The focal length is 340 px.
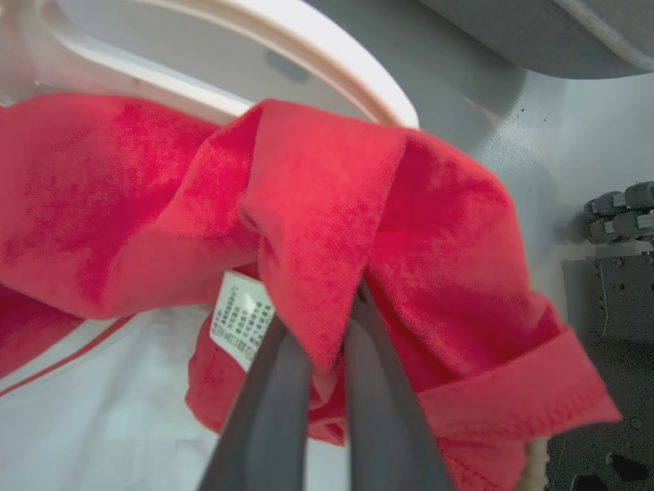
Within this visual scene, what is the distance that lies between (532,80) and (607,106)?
13.7 centimetres

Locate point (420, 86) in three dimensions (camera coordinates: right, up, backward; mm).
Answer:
(91, 154, -316)

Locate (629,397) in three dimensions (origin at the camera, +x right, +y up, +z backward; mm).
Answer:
(225, -114, -245)

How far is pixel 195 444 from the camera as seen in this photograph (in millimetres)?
170

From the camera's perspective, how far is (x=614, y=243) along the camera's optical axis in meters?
0.28

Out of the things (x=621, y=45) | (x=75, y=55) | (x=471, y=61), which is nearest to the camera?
(x=75, y=55)

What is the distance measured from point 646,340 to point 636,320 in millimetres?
16

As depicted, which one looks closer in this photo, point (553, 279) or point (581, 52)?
point (581, 52)

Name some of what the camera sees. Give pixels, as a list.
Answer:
- white label (242, 320)

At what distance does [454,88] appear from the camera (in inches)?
12.94

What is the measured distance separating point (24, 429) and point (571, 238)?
0.46m

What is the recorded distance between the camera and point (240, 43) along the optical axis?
0.832 ft

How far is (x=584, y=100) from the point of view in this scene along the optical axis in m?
0.40

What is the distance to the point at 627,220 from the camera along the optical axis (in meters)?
0.26

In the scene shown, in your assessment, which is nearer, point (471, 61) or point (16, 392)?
point (16, 392)

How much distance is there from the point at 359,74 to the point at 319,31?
1.3cm

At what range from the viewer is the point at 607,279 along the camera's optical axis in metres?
0.28

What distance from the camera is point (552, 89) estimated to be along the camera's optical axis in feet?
1.24
